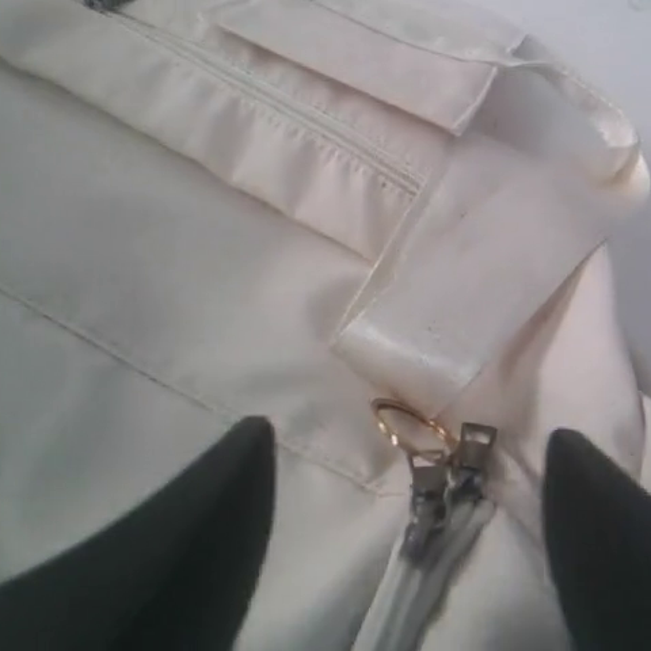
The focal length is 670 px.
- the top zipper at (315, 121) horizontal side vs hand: left
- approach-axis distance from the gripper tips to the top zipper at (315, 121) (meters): 0.16
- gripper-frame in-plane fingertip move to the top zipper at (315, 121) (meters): 0.03 left, 0.05 up
